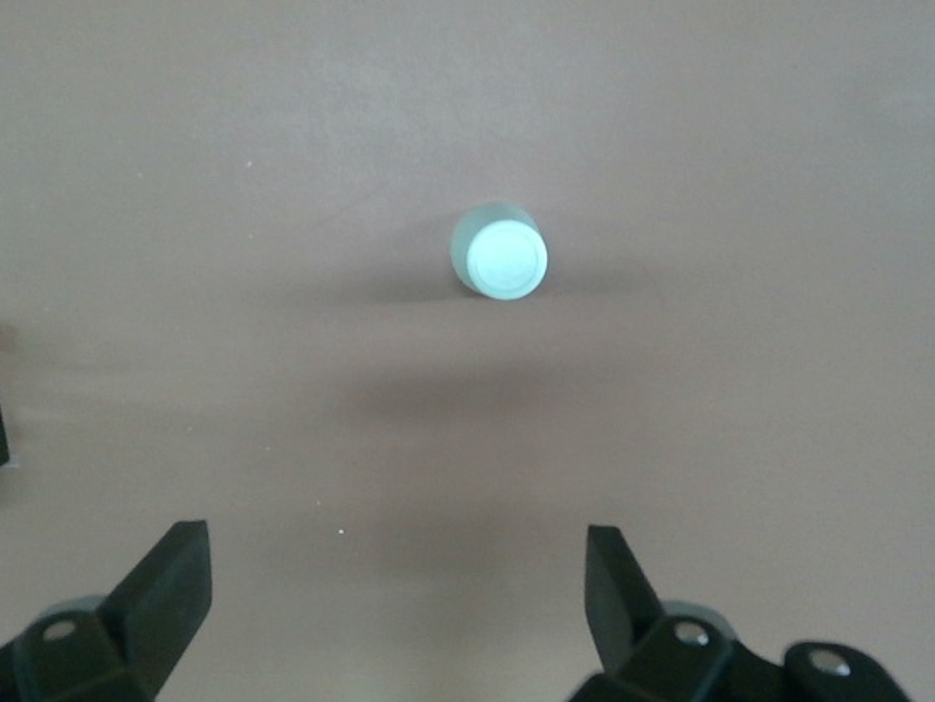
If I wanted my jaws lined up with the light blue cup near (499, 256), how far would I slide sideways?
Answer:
5.0 centimeters to the right
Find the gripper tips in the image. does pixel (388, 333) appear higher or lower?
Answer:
Higher
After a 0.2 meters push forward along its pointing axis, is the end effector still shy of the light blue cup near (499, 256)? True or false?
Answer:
True
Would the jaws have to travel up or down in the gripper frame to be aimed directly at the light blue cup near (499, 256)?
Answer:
Up
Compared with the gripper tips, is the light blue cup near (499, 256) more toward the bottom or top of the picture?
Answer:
Top
